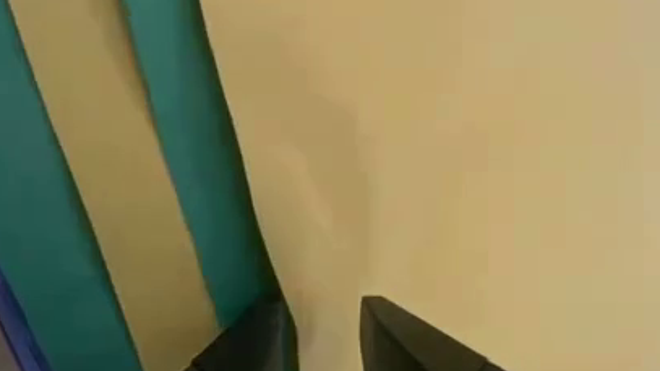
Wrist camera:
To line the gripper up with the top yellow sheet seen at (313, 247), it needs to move 3 millimeters to the left.
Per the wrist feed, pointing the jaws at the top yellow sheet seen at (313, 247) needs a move up.
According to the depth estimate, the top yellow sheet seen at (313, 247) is 117 millimeters from the camera.
